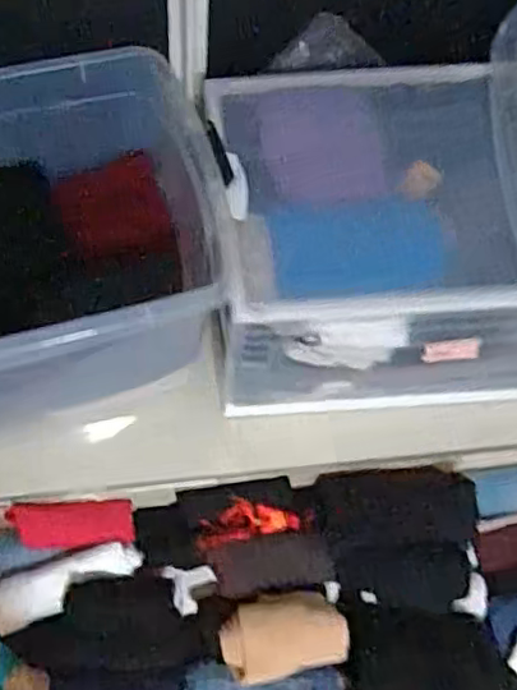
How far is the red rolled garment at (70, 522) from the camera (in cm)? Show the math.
Endpoints: (9, 527), (134, 521)
Real size: about 22.5 cm
Size in pixels = sqrt((134 - 9)^2 + (527 - 521)^2) = 125 px
Focal length: about 710 px
Depth = focal length * real size / size in pixels = 710 * 22.5 / 125 = 127.8 cm
